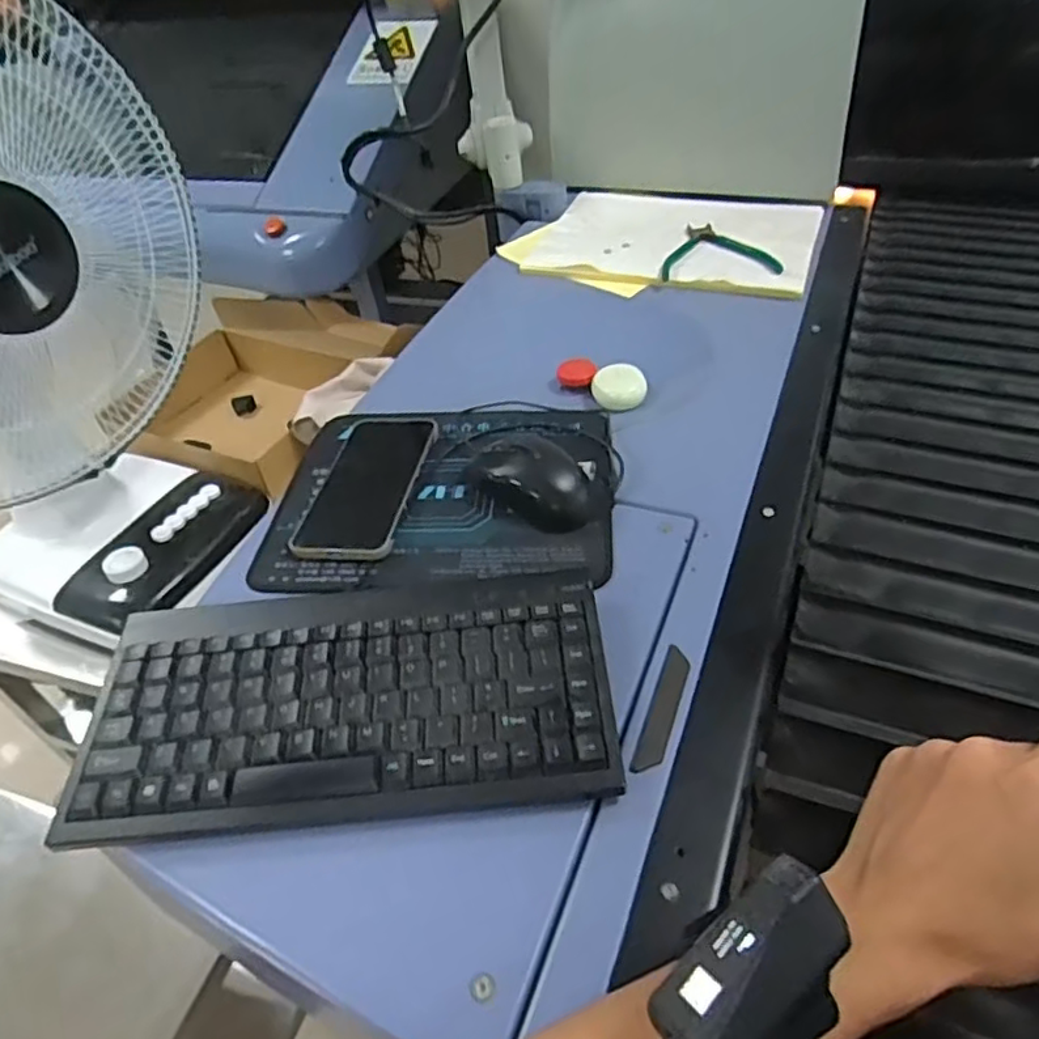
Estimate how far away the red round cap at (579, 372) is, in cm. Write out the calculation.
Endpoints: (556, 371), (597, 371)
Real span ≈ 4.0 cm
Span in the image = 597 - 556 = 41 px
Focal length ≈ 740 px
Distance from the camera = focal length × real span / span in the image = 740 × 4.0 / 41 = 72.2 cm
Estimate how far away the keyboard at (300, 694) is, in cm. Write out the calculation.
Endpoints: (85, 732), (610, 684)
Real span ≈ 30.2 cm
Span in the image = √((610 - 85)² + (732 - 684)²) = 527 px
Distance from the camera = focal length × real span / span in the image = 740 × 30.2 / 527 = 42.4 cm
